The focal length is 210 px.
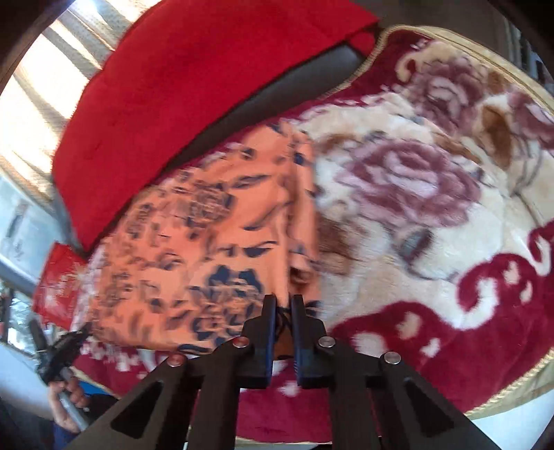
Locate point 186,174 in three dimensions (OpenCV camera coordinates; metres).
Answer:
(-0.148, -0.110, 0.298)

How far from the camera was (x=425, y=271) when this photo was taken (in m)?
0.124

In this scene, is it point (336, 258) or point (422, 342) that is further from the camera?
point (336, 258)

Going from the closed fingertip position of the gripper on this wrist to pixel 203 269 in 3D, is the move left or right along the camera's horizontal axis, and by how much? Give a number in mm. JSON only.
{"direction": "left", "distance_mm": 69}

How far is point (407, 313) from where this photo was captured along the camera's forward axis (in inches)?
4.63

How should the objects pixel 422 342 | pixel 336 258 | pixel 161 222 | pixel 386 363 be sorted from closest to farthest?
pixel 386 363, pixel 422 342, pixel 336 258, pixel 161 222

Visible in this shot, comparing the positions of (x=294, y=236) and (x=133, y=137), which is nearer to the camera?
(x=294, y=236)

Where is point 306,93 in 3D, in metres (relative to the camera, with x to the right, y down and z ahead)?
(0.047, -0.281, 0.324)

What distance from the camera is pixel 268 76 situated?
1.036ft

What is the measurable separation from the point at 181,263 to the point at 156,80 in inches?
19.13

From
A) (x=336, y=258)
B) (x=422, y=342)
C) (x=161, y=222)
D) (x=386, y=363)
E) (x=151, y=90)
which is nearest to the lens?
(x=386, y=363)

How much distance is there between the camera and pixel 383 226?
0.498 ft

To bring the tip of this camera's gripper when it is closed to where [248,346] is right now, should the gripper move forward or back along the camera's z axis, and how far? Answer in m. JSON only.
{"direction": "back", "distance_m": 0.053}

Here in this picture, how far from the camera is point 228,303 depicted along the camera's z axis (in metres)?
0.152

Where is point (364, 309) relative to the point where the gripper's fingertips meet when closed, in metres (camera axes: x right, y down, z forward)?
(0.055, 0.007, 0.003)

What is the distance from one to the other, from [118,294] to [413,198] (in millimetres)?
369

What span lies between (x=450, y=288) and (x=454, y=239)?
0.038m

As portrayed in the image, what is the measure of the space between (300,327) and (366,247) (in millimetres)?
88

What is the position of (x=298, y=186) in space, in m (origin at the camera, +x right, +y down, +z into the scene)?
(0.015, -0.049, 0.175)

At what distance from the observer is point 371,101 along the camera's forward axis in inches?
10.03

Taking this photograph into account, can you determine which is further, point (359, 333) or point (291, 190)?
point (291, 190)

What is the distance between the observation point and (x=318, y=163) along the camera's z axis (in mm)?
215

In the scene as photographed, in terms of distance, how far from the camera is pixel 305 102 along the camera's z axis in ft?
1.086

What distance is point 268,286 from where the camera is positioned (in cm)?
13.9

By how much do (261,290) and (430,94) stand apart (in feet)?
1.124

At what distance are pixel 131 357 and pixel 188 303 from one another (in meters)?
0.182

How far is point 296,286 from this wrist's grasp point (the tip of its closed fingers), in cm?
1.8
